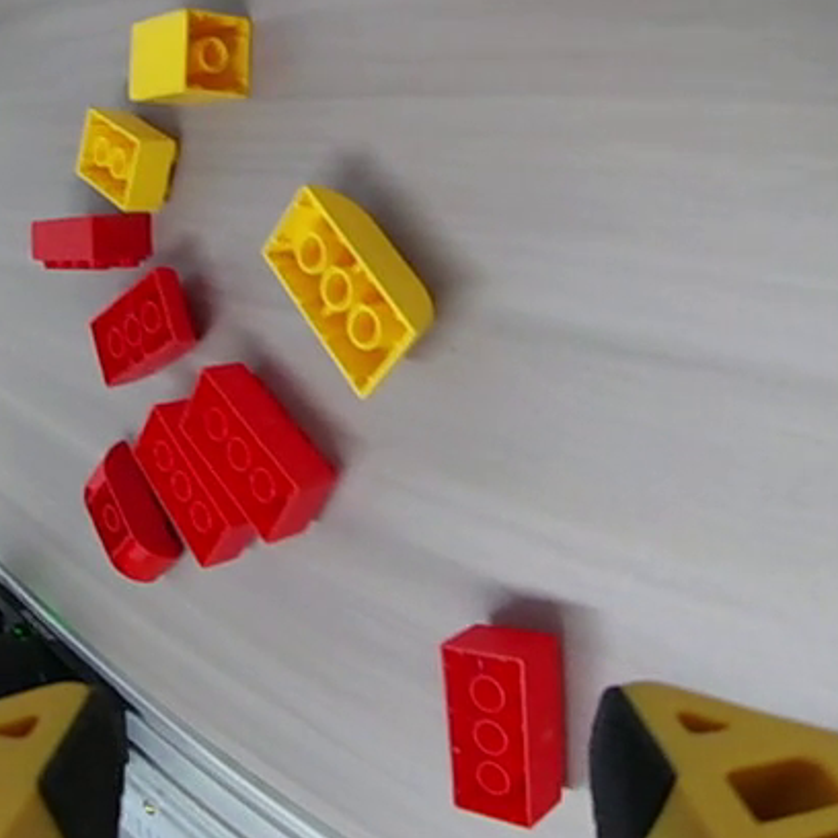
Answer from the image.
the red lego depth (from camera): 9.4 inches.
